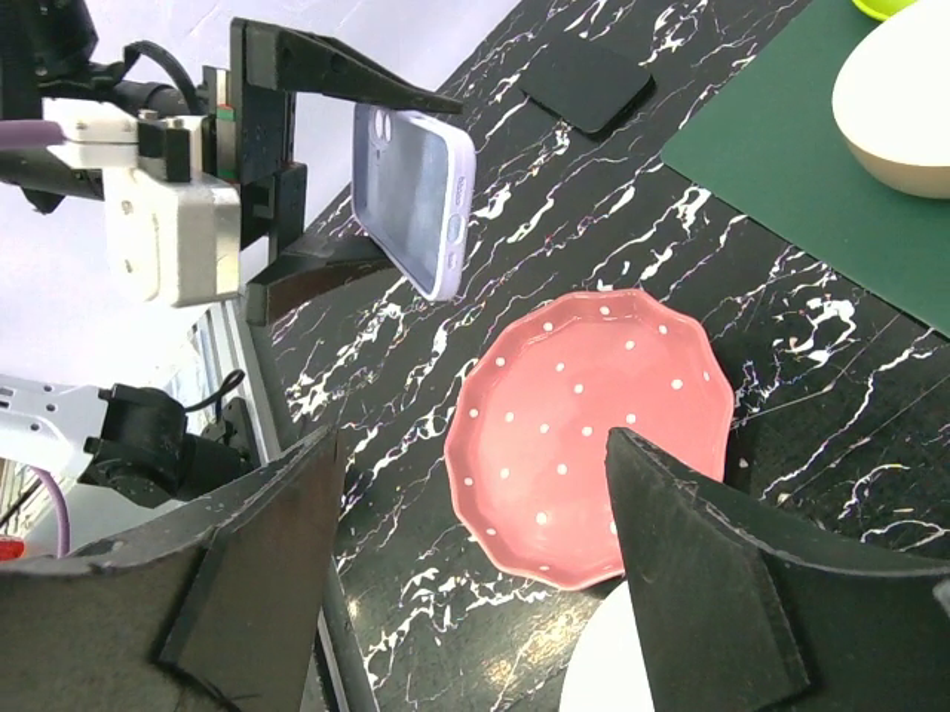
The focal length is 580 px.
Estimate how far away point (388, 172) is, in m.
0.312
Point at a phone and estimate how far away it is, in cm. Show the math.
Position in the image: (413, 162)
Edge pixels: (403, 274), (417, 113)
Apparent size = √((417 - 403)² + (274 - 113)²) = 162 px
Real size ≈ 7.7 cm
Distance = focal length × real size / apparent size = 580 × 7.7 / 162 = 27.6 cm
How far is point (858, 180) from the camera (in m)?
0.347
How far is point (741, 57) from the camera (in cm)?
44.1
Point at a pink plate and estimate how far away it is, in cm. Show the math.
Position in the image: (595, 362)
Edge pixels: (473, 535), (698, 324)
Apparent size = √((698 - 473)² + (535 - 324)²) = 308 px
Real size ≈ 19.2 cm
Distance = focal length × real size / apparent size = 580 × 19.2 / 308 = 36.2 cm
